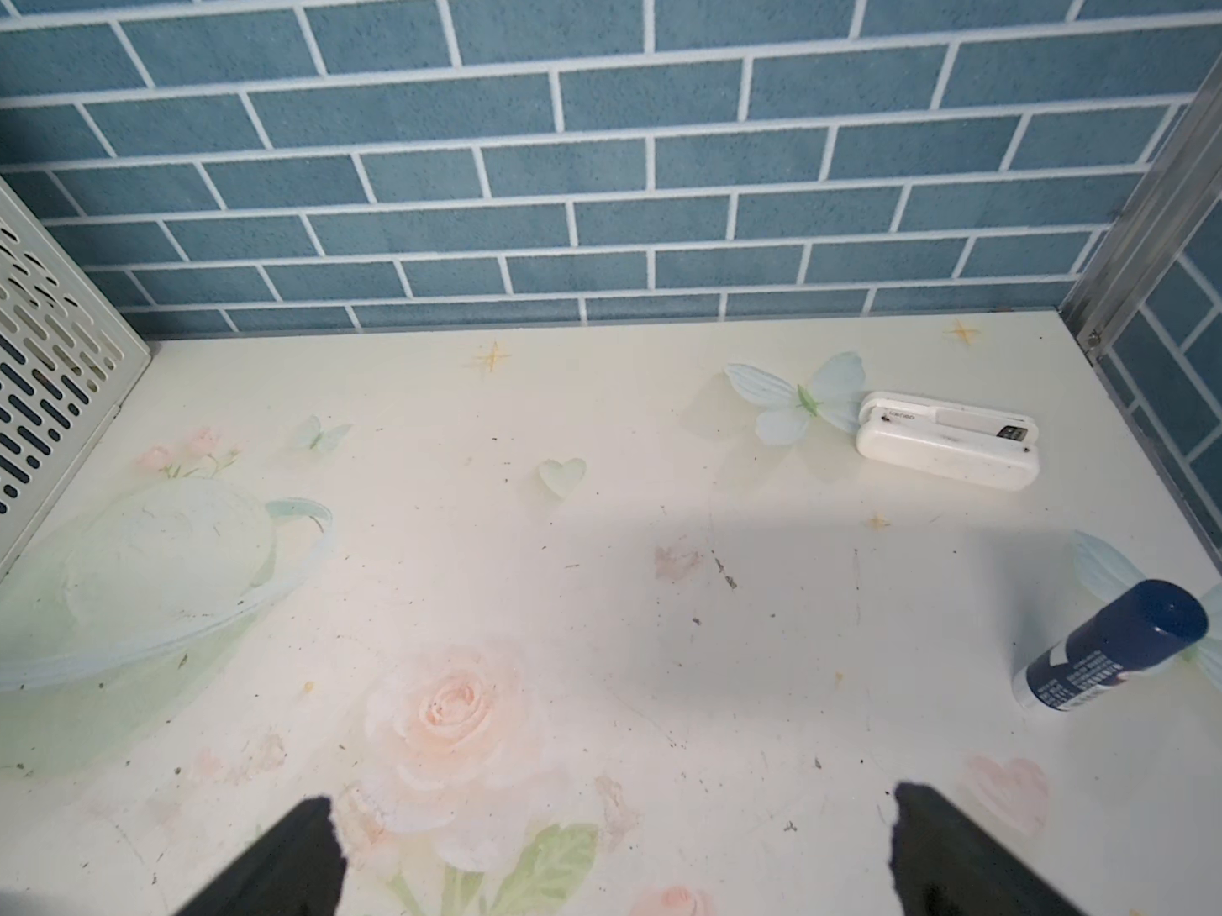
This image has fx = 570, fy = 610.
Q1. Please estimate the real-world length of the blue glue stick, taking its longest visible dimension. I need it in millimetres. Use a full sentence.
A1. The length of the blue glue stick is about 94 mm.

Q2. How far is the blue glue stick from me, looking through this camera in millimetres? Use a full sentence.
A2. The camera sees the blue glue stick at a depth of 224 mm.

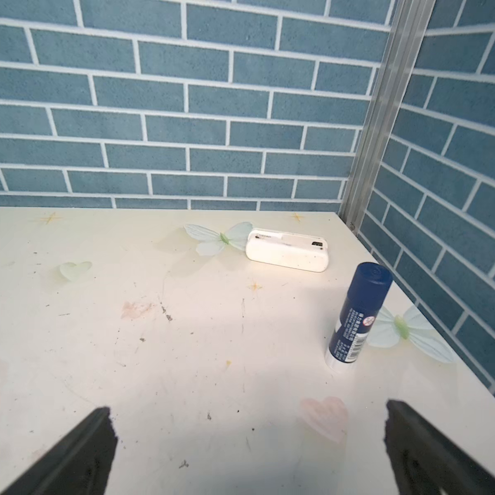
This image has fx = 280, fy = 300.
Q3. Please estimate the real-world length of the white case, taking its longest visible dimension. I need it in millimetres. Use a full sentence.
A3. The length of the white case is about 103 mm.

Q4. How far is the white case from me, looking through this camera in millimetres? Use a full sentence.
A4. The camera sees the white case at a depth of 355 mm.

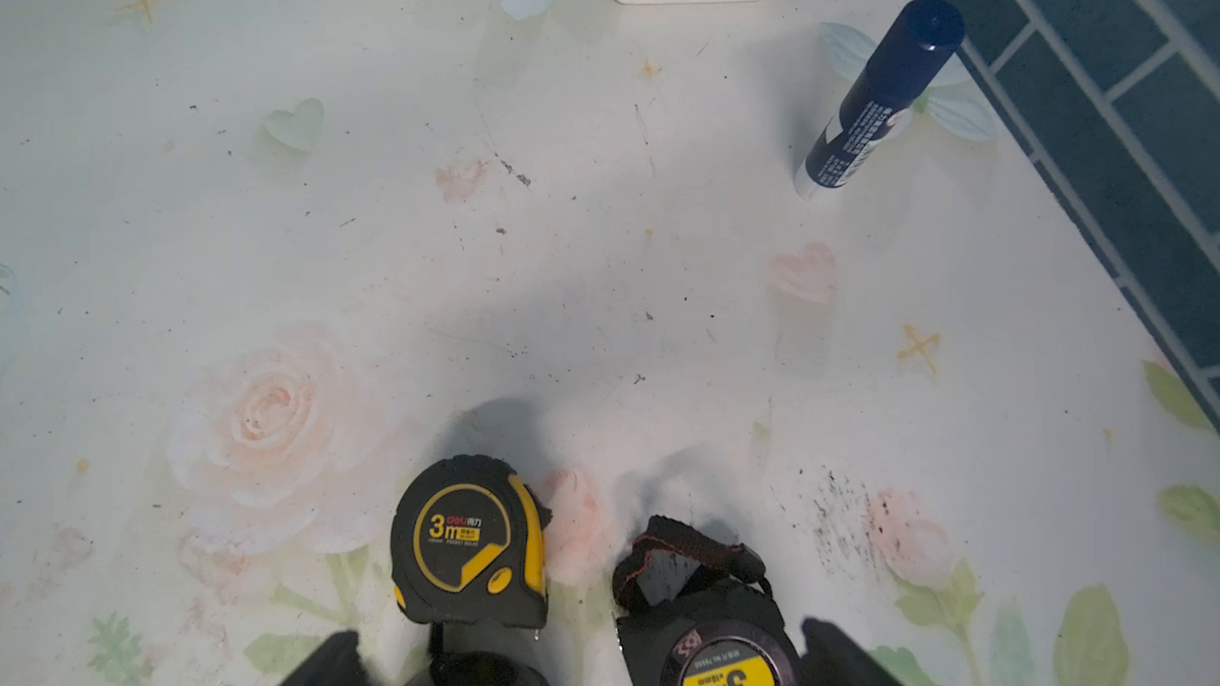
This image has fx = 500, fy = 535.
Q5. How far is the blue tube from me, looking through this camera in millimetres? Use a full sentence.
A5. The camera sees the blue tube at a depth of 195 mm.

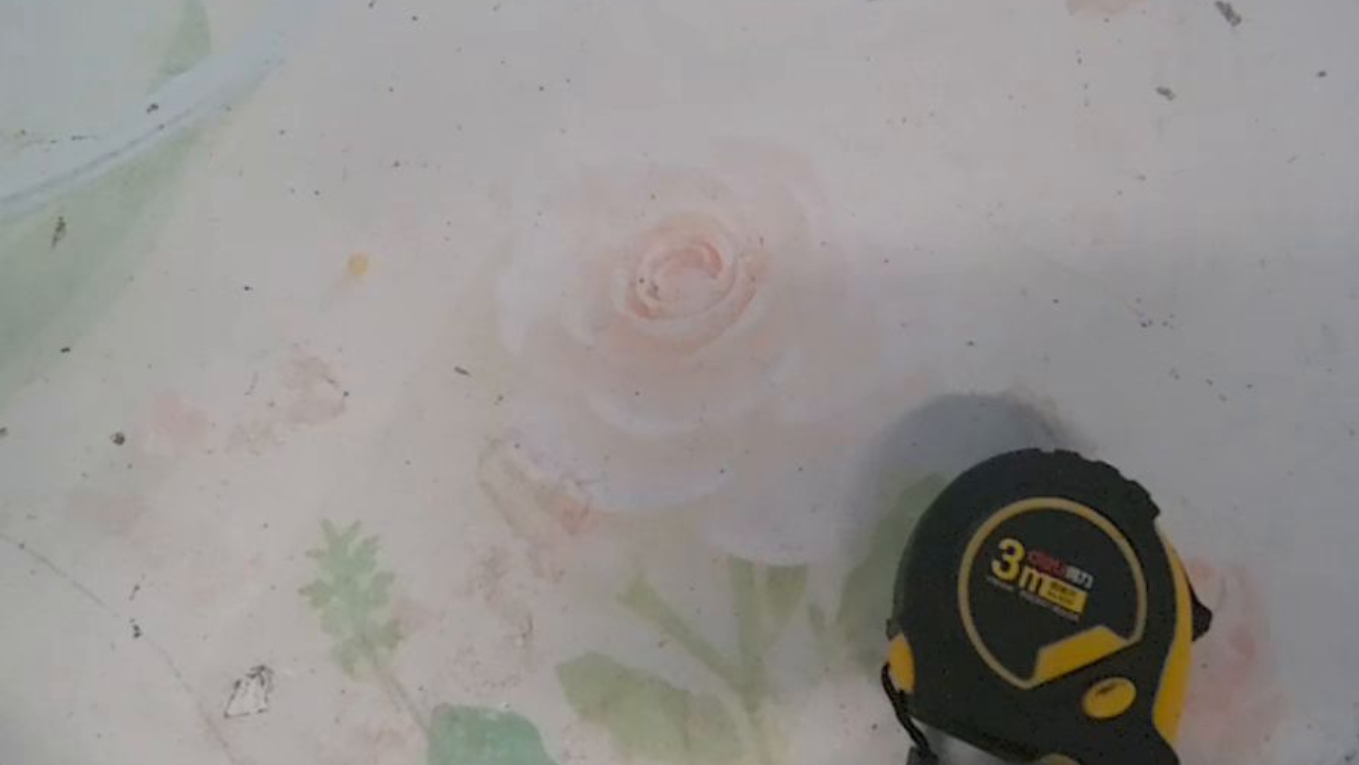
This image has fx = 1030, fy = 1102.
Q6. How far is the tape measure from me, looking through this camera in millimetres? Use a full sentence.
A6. The camera sees the tape measure at a depth of 214 mm.

